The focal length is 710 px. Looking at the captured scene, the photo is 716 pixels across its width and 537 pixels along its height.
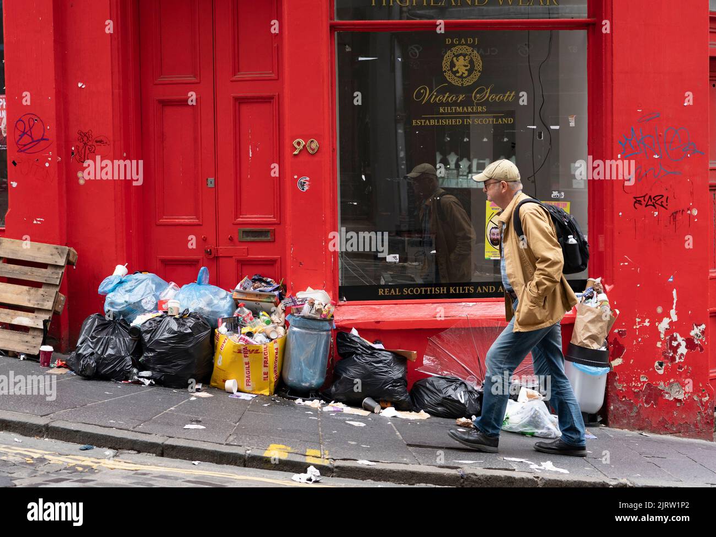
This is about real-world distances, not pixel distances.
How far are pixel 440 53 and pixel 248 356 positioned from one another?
3.52 metres

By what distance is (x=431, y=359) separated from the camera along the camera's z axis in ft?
22.4

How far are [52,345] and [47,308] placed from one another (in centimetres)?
56

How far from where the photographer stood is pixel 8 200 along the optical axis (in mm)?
7525

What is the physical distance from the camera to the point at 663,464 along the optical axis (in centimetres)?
566

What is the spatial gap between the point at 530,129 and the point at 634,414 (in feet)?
9.80

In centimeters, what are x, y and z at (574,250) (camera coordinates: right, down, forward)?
(159, -13, 522)

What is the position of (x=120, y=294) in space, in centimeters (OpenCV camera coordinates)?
(-231, 25, 691)

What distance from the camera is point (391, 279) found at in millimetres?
7140

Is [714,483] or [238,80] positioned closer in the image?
[714,483]

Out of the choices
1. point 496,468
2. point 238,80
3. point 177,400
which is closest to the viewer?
point 496,468

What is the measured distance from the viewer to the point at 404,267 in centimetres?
716

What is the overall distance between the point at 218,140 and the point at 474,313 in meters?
3.16

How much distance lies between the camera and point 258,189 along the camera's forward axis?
7356 mm

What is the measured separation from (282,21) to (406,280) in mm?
2883

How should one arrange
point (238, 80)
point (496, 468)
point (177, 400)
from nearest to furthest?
point (496, 468) < point (177, 400) < point (238, 80)

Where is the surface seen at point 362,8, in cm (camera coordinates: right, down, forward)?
(5, -256, 696)

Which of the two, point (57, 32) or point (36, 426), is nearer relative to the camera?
point (36, 426)

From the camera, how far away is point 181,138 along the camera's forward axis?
7.42 meters

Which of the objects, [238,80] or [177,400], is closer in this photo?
[177,400]

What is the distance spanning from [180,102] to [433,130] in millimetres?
2641

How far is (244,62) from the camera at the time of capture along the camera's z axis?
7290mm

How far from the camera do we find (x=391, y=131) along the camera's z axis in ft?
23.3
